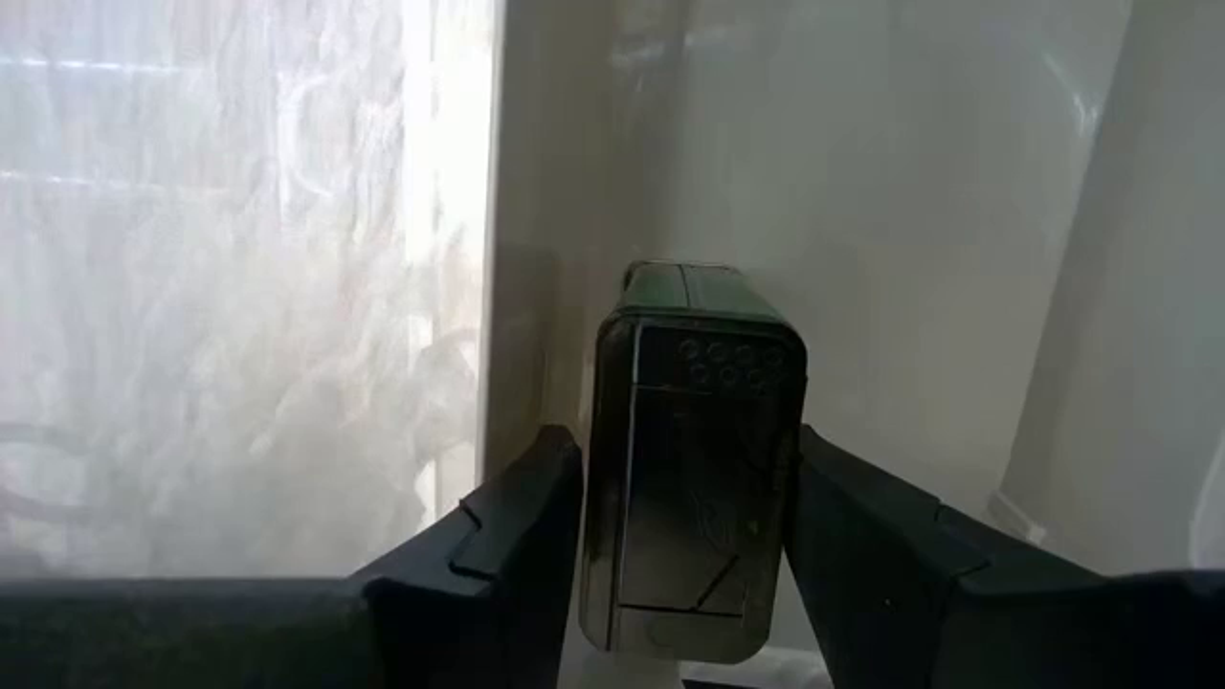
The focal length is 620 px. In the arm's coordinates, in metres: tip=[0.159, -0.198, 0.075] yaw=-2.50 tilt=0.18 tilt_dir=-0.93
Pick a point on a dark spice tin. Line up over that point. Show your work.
Dark spice tin: at (690, 481)
Where the gripper would land: (675, 458)
Offset right in the picture ≈ 0.000 m
Offset up in the picture ≈ 0.004 m
Picture right, in the arm's axes = (cos(yaw), sin(yaw)) = (cos(-2.50), sin(-2.50)) = (-0.801, -0.598)
Picture up, in the arm's axes = (-sin(yaw), cos(yaw)) = (0.598, -0.801)
Move = offset right * picture right + offset up * picture up = 0.000 * (-0.801, -0.598) + 0.004 * (0.598, -0.801) = (0.002, -0.003) m
Target = tip + move = (0.159, -0.198) + (0.002, -0.003) = (0.161, -0.201) m
Distance to move = sqrt(0.002^2 + (-0.003)^2) = 0.004 m
Already lined up (within 0.02 m)? 0.004 < 0.02, so yes
